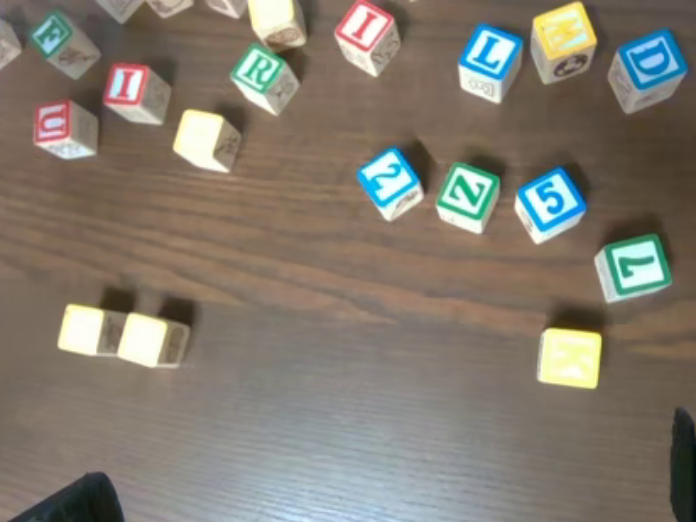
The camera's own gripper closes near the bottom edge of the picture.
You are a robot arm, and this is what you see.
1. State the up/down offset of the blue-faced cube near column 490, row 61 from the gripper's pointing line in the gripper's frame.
7 cm up
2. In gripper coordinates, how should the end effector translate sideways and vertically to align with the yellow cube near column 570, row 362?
11 cm to the right, then 9 cm down
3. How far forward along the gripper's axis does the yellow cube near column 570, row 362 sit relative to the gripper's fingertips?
19 cm
